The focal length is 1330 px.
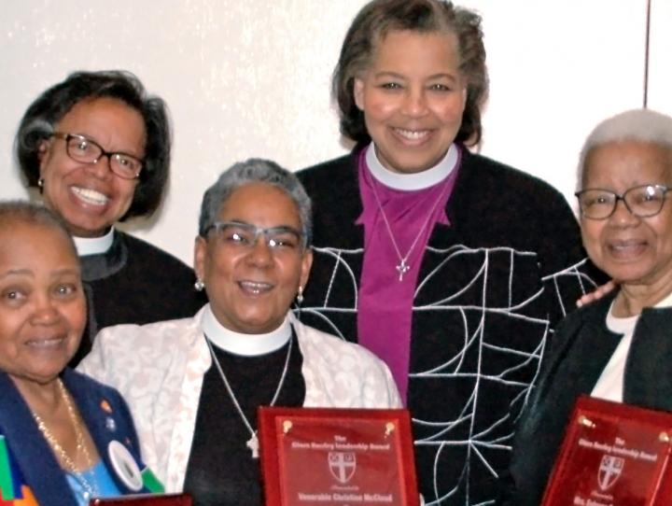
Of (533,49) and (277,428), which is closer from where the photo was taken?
(277,428)

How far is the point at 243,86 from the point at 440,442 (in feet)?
4.56

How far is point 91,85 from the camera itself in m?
3.12

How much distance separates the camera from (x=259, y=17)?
3.92 meters

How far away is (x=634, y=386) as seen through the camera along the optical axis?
2.49m

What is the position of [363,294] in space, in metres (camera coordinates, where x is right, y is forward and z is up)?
(0.06, 3.10, -0.10)

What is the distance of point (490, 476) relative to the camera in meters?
3.05

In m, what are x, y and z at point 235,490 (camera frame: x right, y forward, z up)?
(-0.20, 2.65, -0.48)

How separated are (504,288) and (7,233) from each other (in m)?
1.24

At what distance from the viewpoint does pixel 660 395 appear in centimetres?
244

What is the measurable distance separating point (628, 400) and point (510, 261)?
0.66 meters

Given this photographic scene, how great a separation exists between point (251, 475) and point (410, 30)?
109 centimetres

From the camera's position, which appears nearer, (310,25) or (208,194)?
(208,194)

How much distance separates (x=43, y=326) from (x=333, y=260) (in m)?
0.98

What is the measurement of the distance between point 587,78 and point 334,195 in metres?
1.06

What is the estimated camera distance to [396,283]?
3.09 m

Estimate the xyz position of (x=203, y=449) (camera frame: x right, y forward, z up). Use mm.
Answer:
(-267, 2676, -397)

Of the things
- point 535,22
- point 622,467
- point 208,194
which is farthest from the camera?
point 535,22

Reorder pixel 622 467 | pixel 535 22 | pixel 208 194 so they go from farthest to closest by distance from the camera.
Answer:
pixel 535 22, pixel 208 194, pixel 622 467

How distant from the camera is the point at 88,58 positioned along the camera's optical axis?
3.96 meters

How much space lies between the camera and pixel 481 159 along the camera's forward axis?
321cm

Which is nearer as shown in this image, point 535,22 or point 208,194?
point 208,194

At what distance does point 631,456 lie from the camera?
2.29m
